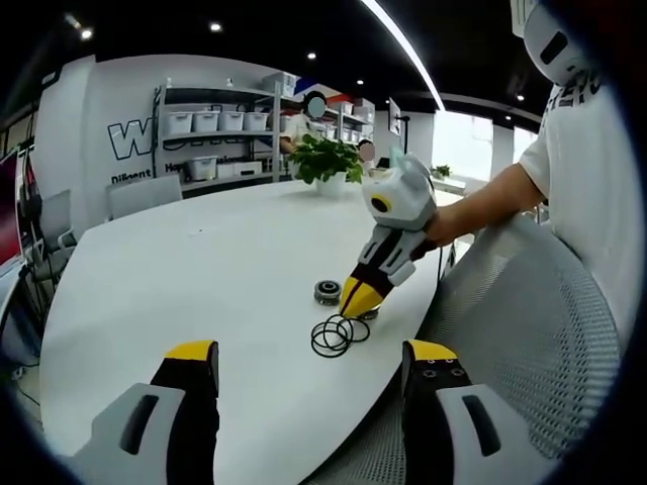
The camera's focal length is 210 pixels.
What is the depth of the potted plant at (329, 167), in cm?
97.7
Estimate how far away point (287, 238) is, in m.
0.531
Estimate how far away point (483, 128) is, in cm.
364.0
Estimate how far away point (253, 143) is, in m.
2.767
